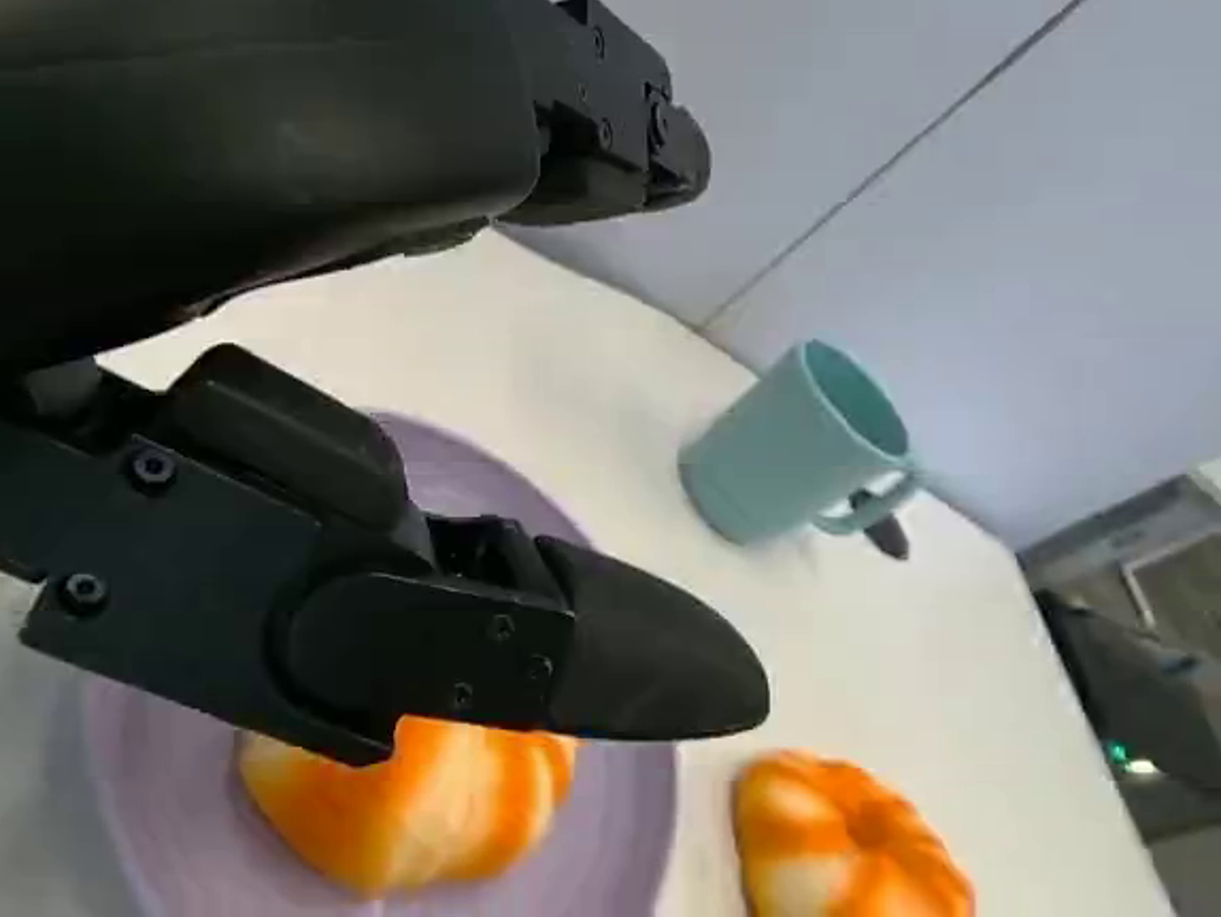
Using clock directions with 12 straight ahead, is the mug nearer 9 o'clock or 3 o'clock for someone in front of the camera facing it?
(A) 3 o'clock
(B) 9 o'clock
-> B
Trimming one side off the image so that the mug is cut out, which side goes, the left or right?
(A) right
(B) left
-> A
